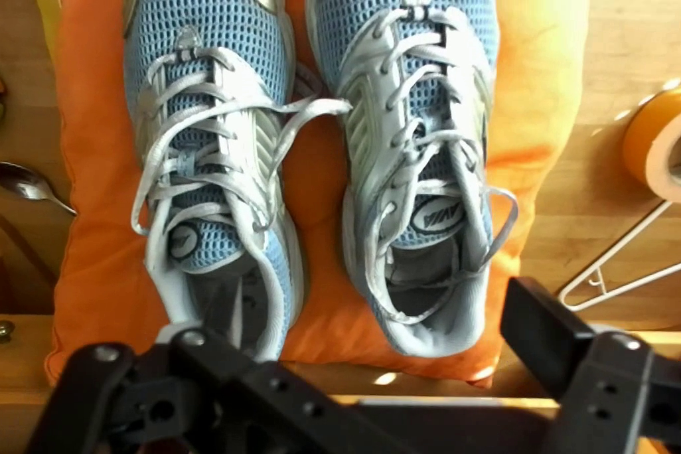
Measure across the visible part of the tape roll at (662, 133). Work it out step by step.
Real span ≈ 10.8 cm
Opposite edges: (660, 93), (660, 196)
Span in the image = 196 − 93 = 103 px
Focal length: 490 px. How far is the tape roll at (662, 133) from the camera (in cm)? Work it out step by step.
Distance from the camera = focal length × real span ÷ span in the image = 490 × 10.8 ÷ 103 = 51.4 cm
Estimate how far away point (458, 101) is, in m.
0.23
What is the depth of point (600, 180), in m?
0.57
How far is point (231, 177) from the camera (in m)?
0.23
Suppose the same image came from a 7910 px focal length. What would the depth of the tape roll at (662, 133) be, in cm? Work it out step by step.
Distance from the camera = focal length × real span ÷ span in the image = 7910 × 10.8 ÷ 103 = 829.4 cm
